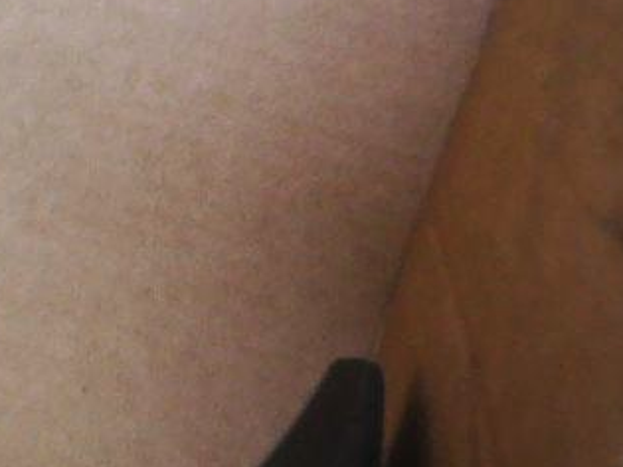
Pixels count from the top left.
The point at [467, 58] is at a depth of 14 centimeters.
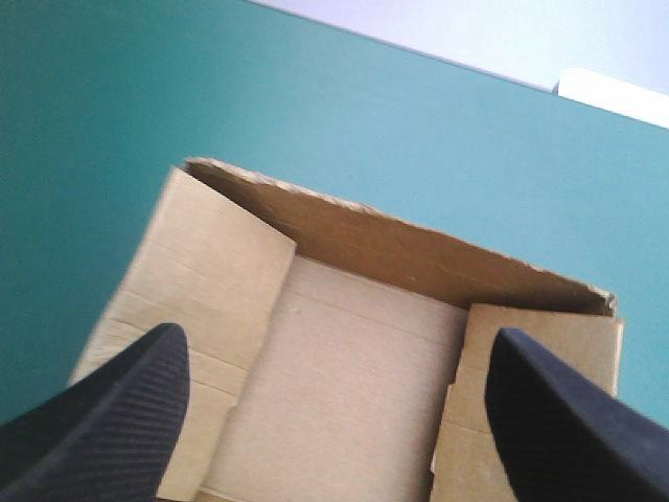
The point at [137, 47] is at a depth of 47 centimeters.
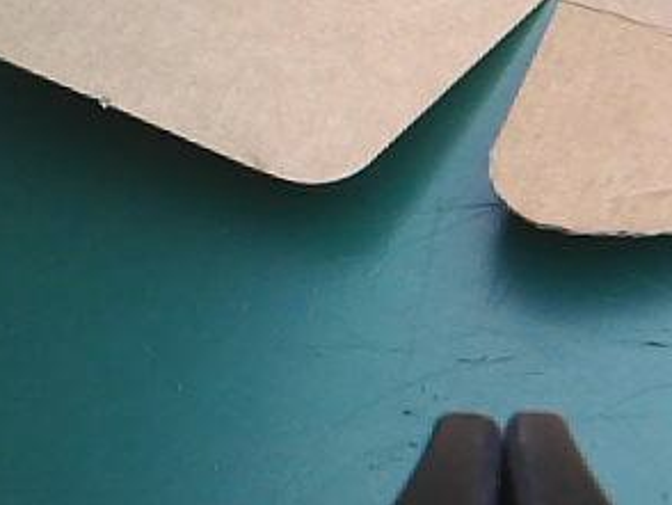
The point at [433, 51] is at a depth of 31 centimeters.
